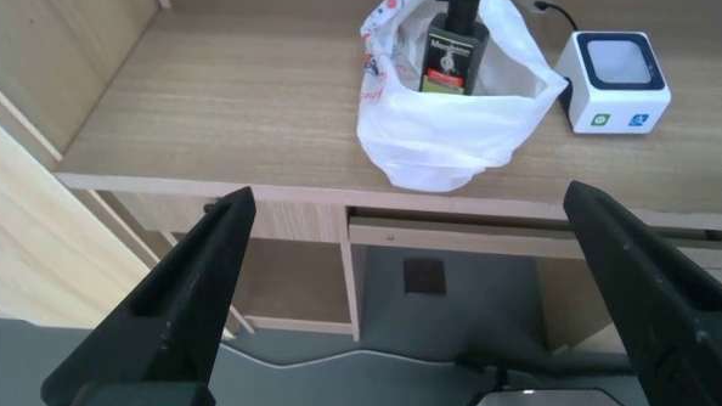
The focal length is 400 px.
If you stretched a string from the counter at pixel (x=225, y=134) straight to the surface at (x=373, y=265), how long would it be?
73.3 cm
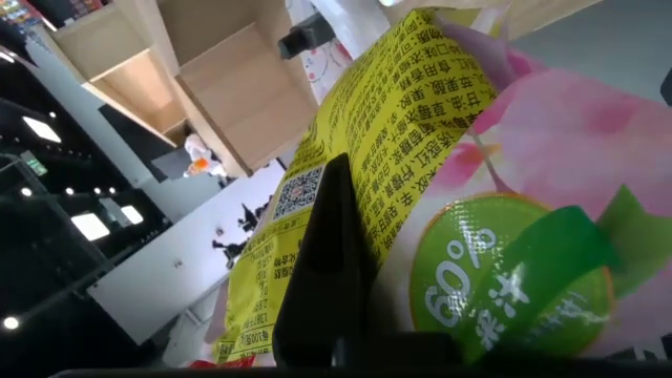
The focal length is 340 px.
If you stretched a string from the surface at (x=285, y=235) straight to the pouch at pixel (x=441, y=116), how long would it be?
6.9 cm
